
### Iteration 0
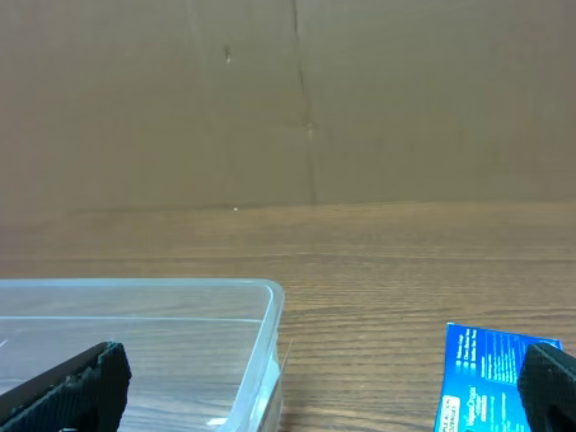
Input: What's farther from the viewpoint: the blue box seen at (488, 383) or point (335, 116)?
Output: point (335, 116)
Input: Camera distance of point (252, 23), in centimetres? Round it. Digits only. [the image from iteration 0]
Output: 54

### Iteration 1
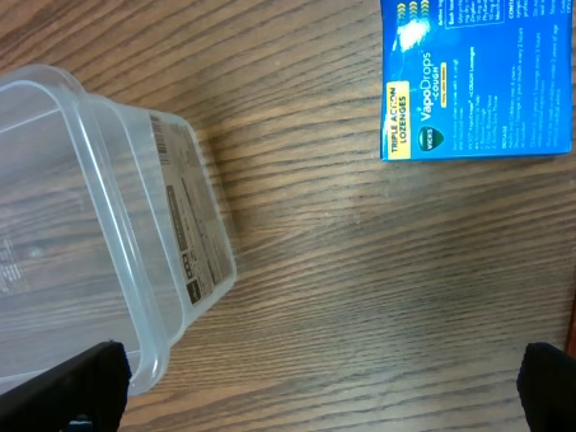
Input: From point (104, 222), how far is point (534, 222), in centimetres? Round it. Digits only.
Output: 20
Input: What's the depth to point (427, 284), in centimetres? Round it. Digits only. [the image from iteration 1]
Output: 22
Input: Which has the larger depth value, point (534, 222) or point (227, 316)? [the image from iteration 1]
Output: point (227, 316)

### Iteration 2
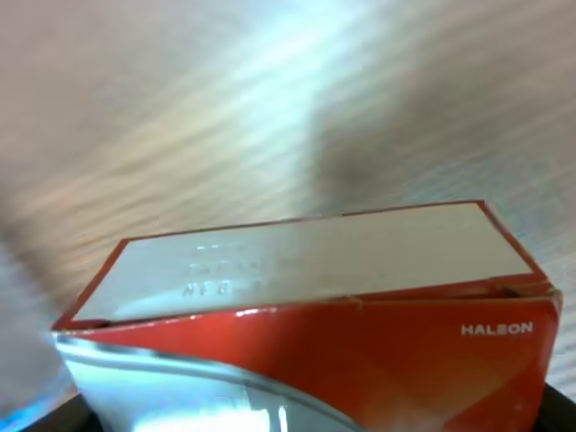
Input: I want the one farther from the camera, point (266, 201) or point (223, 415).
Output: point (266, 201)
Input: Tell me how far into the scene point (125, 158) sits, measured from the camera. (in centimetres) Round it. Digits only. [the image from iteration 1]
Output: 17
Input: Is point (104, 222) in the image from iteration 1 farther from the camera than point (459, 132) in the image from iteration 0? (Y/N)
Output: N.
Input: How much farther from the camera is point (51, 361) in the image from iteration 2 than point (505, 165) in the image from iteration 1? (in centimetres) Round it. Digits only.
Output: 6
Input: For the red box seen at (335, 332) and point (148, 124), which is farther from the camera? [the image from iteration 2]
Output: point (148, 124)
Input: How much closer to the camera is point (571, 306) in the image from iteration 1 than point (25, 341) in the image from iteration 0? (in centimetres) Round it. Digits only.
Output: 16
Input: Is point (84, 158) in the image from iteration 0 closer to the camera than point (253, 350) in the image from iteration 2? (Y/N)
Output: N.
